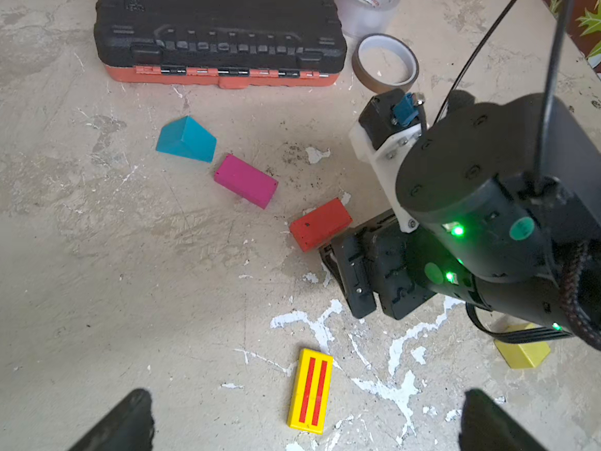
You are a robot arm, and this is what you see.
(1) How far is the red block laterally from where the fingertips are in centimetres?
Solution: right 1.7 centimetres
(2) Am I, at my fingertips, closer than 20 centimetres to the teal wedge? Return a boolean.
Solution: false
(3) Still short of the red block after the jaws advance 47 centimetres straight ahead? Return a boolean.
Solution: false
